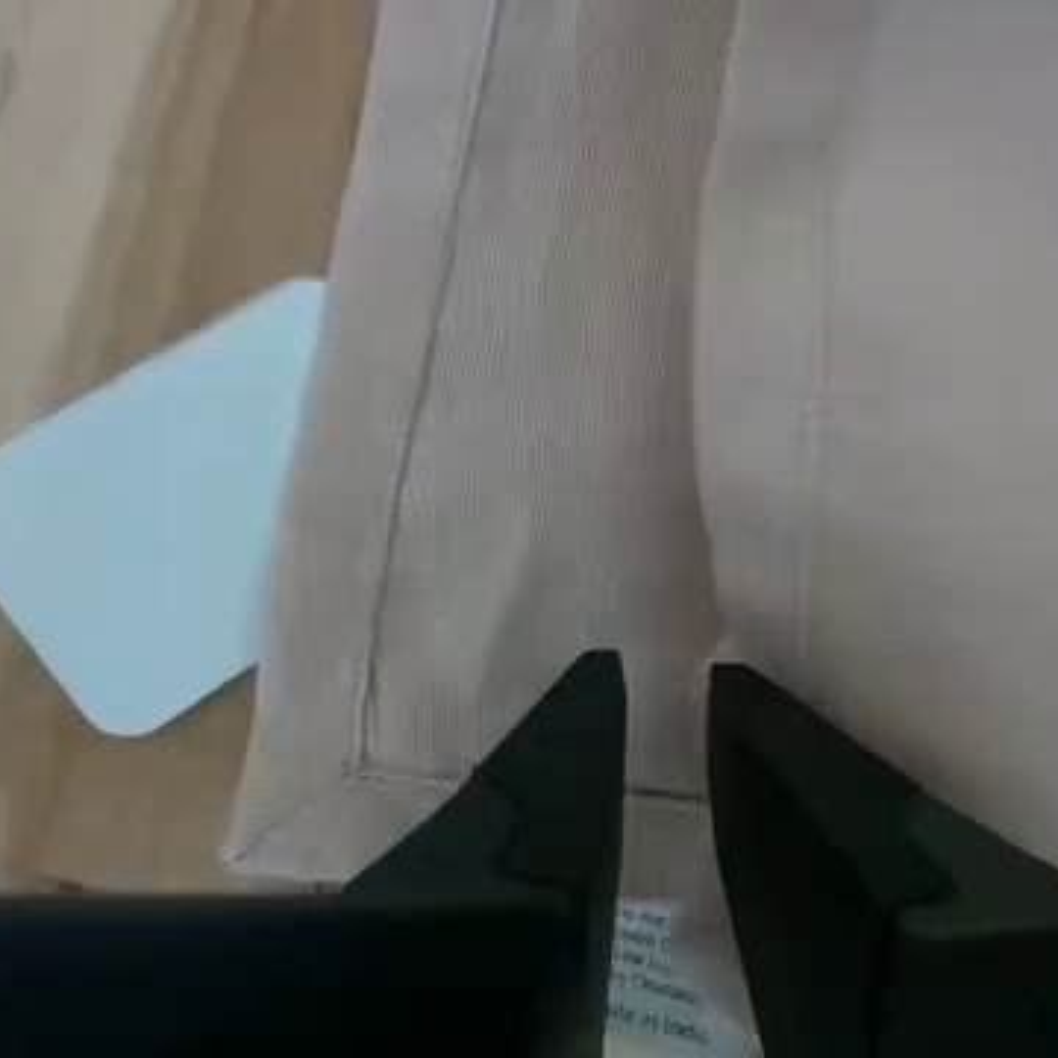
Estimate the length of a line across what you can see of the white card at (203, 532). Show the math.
True span ≈ 3.2 cm
Opposite edges: (115, 381), (257, 625)
Span in the image = sqrt((257 - 115)^2 + (625 - 381)^2) = 282 px
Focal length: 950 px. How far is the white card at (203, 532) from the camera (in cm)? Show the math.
Depth = focal length * true span / span in the image = 950 * 3.2 / 282 = 10.8 cm
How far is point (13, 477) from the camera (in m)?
0.10
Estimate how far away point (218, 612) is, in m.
0.11
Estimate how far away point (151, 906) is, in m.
0.04
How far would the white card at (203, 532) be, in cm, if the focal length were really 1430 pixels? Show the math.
Depth = focal length * true span / span in the image = 1430 * 3.2 / 282 = 16.2 cm
